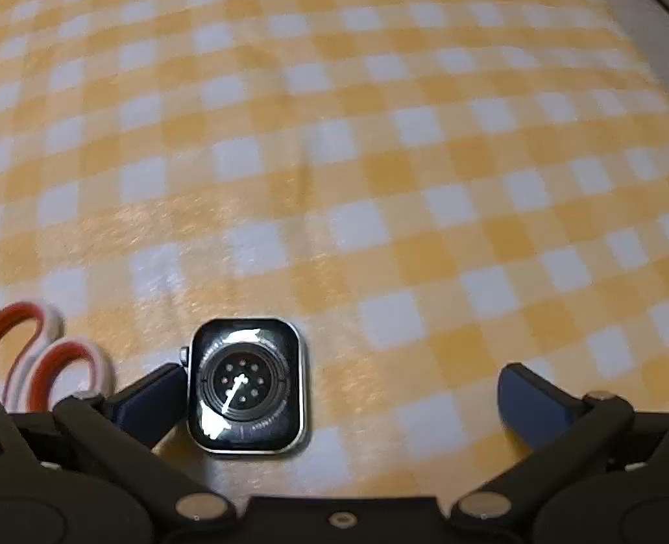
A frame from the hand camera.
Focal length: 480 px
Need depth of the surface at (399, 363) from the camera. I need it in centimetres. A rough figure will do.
16

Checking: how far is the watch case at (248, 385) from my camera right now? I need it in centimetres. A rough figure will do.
14

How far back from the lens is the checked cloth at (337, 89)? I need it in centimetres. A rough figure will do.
21

